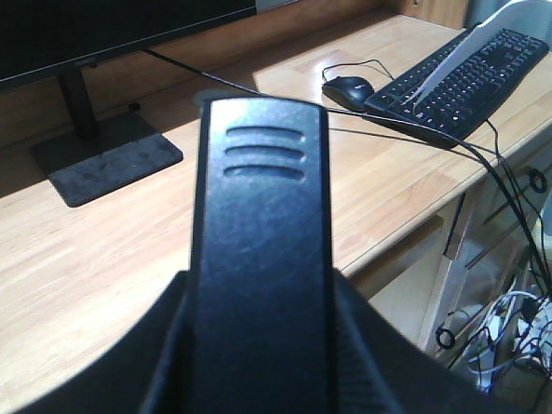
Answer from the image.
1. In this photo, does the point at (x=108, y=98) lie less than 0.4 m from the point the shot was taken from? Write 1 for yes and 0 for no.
0
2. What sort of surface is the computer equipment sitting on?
A wooden desk
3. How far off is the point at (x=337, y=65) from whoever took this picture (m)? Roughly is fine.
0.92 m
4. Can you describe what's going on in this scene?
A desk holds a monitor on a stand, with a mouse and a keyboard further along and cables trailing over the edge. More wires hang in a tangle beside the desk. A dark part with three slots, probably the gripper, sticks up in the foreground.
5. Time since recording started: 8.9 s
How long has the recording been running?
8.9 seconds
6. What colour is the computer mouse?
The mouse is black.
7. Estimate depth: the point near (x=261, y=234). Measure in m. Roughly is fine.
0.10 m
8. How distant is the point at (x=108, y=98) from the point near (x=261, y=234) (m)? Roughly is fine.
0.77 m
